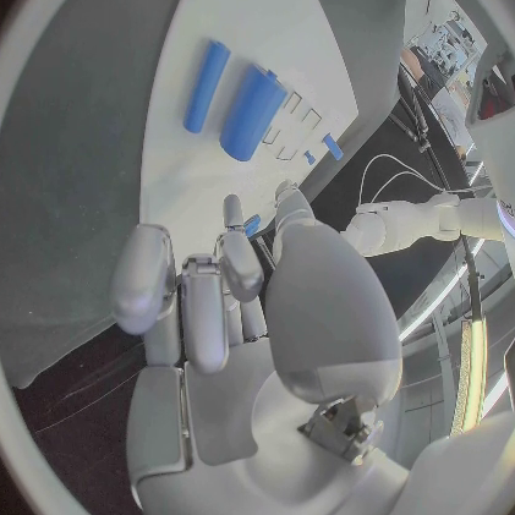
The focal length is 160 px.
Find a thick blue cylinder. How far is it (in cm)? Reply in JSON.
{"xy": [259, 96], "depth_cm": 9.8}
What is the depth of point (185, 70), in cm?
7.2
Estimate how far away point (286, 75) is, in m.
0.122
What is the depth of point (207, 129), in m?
0.118
